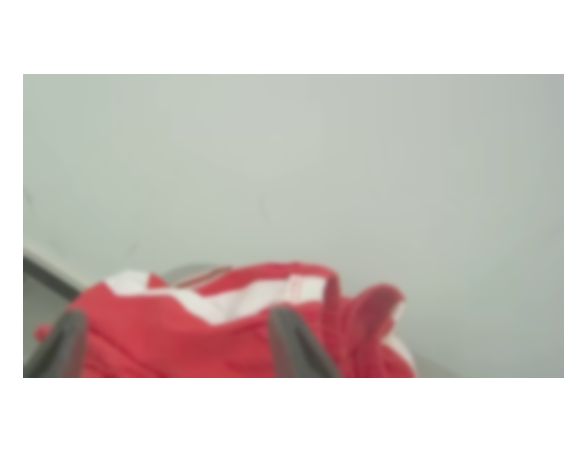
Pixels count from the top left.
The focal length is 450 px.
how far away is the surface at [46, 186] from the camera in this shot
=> I'd say 30.6 inches.
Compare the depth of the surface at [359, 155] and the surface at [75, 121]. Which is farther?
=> The surface at [75, 121] is further away.
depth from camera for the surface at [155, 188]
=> The camera is 27.7 inches from the surface at [155, 188].
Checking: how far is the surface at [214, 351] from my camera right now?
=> It's 8.5 inches away.
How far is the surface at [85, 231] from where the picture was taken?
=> About 30.2 inches.
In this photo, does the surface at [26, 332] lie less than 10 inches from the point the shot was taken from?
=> No.
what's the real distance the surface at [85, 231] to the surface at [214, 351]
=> roughly 25.5 inches
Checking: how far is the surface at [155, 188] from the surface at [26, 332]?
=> ~14.8 inches
